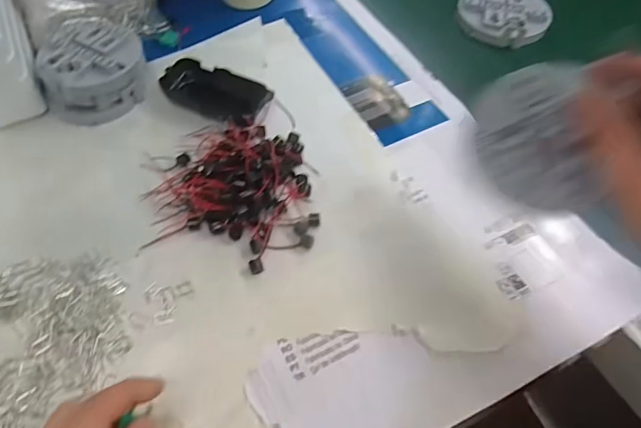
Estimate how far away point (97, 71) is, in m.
0.446
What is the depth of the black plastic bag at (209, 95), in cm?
47.2
